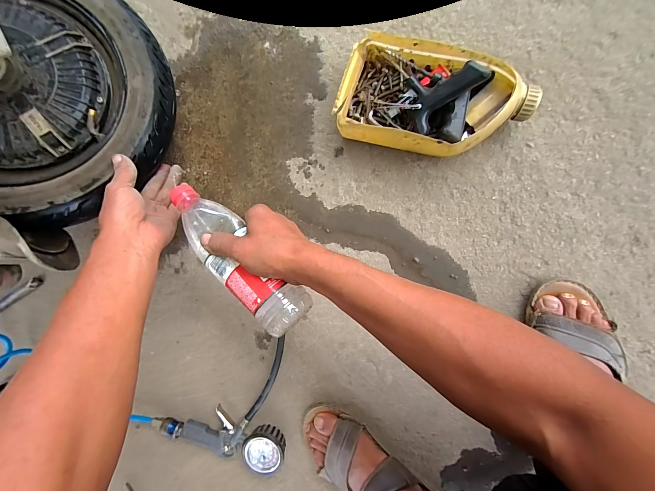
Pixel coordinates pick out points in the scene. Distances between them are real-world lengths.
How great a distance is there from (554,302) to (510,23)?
393mm

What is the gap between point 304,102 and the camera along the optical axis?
1.489 ft

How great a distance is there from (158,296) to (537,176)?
2.125 ft

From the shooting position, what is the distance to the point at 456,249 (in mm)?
435

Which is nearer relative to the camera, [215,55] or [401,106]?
[401,106]

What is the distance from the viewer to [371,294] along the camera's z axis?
254 mm

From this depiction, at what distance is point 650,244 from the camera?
1.231ft

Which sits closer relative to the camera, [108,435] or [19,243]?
[108,435]

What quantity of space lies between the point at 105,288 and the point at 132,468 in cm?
51.2

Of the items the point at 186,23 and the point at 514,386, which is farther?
the point at 186,23

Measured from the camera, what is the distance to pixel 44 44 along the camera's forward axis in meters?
0.337

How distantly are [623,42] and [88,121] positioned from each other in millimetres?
688

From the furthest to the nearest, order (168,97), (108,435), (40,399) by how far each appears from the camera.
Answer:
(168,97)
(108,435)
(40,399)

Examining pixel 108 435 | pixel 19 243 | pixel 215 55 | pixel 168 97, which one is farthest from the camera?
pixel 215 55

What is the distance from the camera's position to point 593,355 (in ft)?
1.208

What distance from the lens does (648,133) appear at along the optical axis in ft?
1.212

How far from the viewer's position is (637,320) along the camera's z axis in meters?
0.383

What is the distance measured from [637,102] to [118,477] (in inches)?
40.94

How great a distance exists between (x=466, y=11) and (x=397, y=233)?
1.083ft

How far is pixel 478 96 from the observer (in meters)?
0.391

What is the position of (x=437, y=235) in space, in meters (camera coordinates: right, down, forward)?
(0.170, -0.016, 0.440)

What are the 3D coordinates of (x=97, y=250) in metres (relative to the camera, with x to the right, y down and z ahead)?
(-0.228, 0.005, 0.281)

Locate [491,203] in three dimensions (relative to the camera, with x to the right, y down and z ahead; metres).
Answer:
(0.244, -0.063, 0.421)
